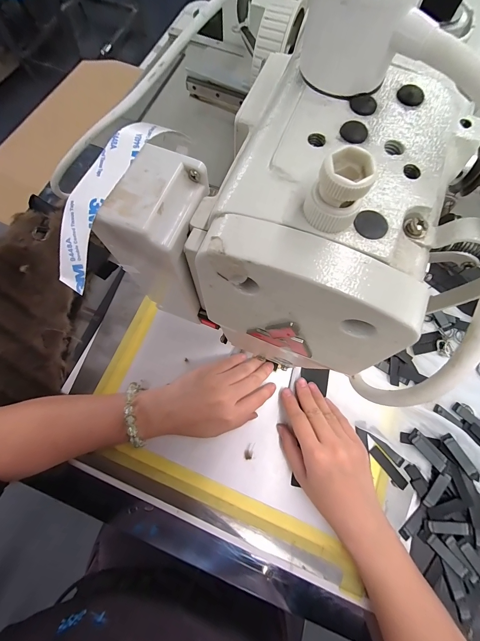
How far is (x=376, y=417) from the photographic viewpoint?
12.74 inches

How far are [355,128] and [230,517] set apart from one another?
0.355m

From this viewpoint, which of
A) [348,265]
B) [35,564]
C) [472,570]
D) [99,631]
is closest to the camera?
[348,265]

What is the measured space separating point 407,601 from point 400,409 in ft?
0.563

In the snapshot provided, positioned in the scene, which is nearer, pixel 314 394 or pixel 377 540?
pixel 377 540

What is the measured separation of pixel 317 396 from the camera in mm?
317

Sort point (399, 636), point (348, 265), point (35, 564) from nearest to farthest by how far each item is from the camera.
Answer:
1. point (348, 265)
2. point (399, 636)
3. point (35, 564)

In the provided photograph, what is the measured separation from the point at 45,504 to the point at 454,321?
1.478m

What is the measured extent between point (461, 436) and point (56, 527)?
1427 mm

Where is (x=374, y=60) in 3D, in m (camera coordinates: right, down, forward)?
(0.054, -0.104, 0.107)

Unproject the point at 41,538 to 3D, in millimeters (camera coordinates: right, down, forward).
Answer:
(-768, 843, 1035)

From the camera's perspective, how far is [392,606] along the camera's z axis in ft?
0.762

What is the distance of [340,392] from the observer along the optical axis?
336 millimetres

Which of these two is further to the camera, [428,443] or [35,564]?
[35,564]

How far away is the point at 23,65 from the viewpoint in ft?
5.266

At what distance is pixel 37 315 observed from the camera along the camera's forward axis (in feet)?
1.041

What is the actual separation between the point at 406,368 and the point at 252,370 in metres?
0.201

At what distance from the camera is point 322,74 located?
11.5 cm

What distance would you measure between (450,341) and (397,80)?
1.123ft

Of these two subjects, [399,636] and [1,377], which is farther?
[1,377]

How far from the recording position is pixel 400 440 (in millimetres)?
316

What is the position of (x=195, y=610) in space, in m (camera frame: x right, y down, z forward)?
(-0.052, 0.340, 0.313)

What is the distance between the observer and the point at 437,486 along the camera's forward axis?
300 mm
